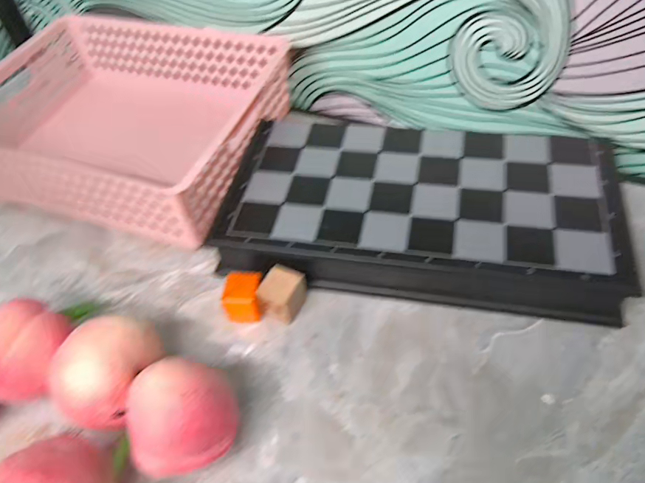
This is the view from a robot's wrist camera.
Length of the chessboard seen at (475,220) in cm? A rough figure will do. Answer in JSON.
Answer: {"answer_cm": 35}
What's the distance to the chessboard seen at (475,220) from the camera position in cm? A rough figure will do. Answer in JSON.
Answer: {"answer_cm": 43}
Give me the range from the camera to the pink basket seen at (106,127). Answer in cm. A rough figure will do. Answer in JSON.
Answer: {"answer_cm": 62}
what depth is the small orange cube seen at (239,290) at
Answer in cm. A rough figure will do. Answer in JSON.
Answer: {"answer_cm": 42}
